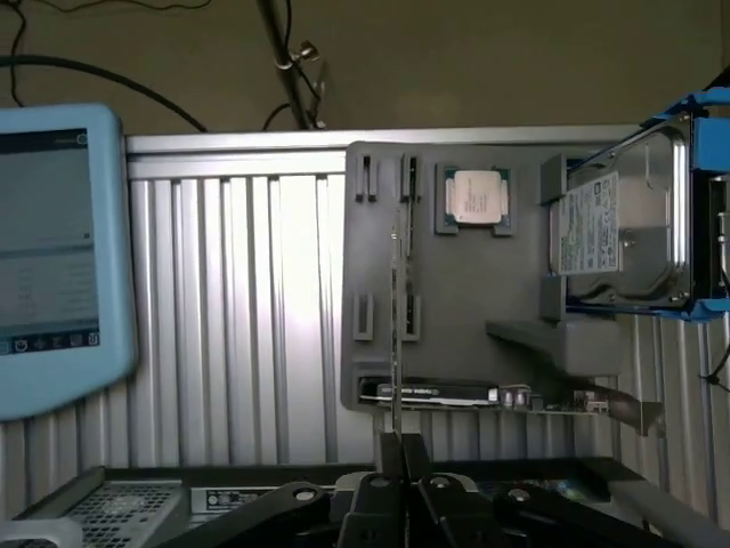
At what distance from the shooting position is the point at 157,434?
357mm

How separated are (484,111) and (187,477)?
120.4 centimetres

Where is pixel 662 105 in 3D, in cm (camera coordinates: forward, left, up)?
(128.2, -86.0, 50.1)

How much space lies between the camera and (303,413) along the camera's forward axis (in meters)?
0.365

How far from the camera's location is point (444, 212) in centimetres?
35.7

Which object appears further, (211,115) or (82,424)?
(211,115)

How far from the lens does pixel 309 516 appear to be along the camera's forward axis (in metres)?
0.097

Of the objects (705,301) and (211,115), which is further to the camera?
(211,115)

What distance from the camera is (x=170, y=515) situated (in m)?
0.303

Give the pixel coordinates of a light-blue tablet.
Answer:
[51,257]

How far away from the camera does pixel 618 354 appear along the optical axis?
0.227 meters

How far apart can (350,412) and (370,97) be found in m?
1.070

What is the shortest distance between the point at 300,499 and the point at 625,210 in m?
0.254

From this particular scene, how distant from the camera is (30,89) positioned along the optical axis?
47.91 inches

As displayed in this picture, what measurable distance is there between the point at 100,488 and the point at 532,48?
1421 millimetres

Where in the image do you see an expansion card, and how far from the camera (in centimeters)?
[456,395], 28.7 centimeters

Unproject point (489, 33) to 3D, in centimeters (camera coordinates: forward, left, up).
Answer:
(127.3, -36.0, 70.2)

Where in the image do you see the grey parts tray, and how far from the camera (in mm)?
(376, 263), 364 mm

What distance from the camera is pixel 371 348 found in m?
0.360

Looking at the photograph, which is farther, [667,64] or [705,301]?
[667,64]

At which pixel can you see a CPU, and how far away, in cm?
(473, 198), 35.4 cm

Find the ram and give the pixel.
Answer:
[396,331]
